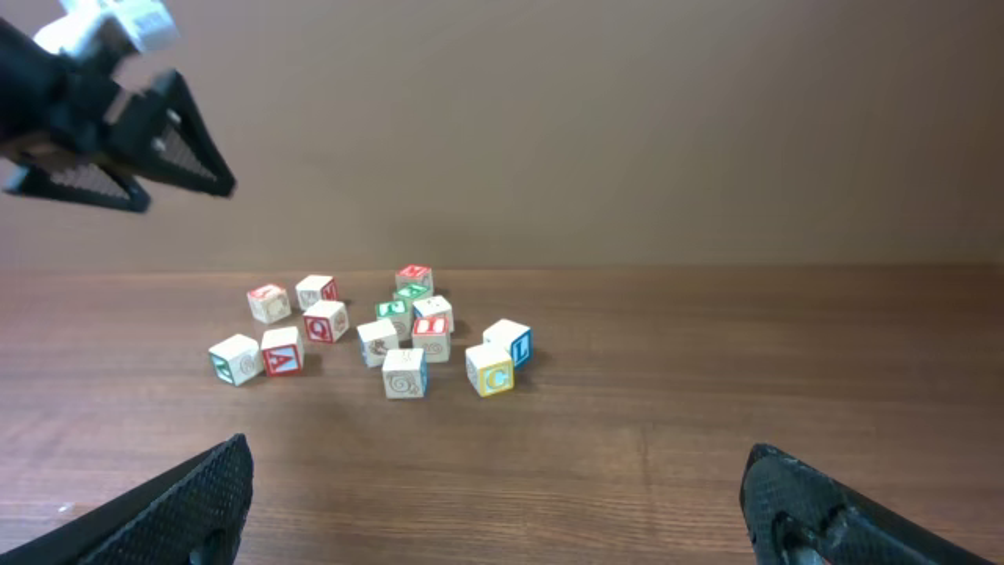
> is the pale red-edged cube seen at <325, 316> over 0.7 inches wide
yes
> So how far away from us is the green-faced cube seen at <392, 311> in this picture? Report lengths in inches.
approximately 19.1 inches
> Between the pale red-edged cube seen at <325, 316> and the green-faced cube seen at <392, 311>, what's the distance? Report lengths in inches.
approximately 2.6 inches
